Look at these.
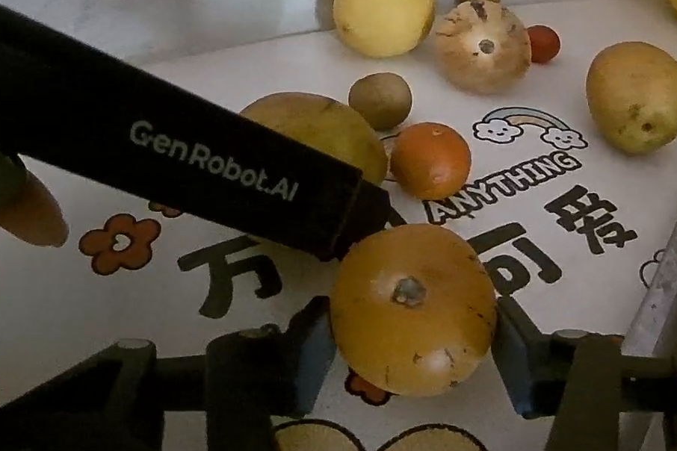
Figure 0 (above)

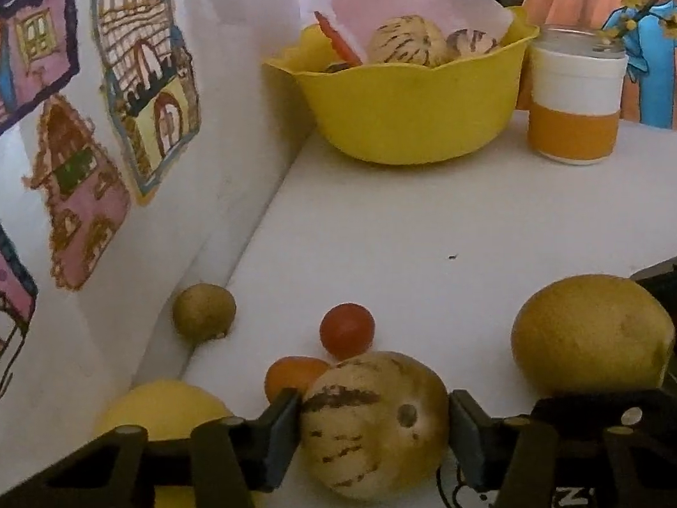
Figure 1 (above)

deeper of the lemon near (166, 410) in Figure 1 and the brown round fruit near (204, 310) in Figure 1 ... the brown round fruit
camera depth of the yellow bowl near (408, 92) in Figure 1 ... 28.8 cm
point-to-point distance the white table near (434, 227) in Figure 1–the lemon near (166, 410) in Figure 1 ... 20.8 cm
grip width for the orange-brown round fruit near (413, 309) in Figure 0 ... 3.9 cm
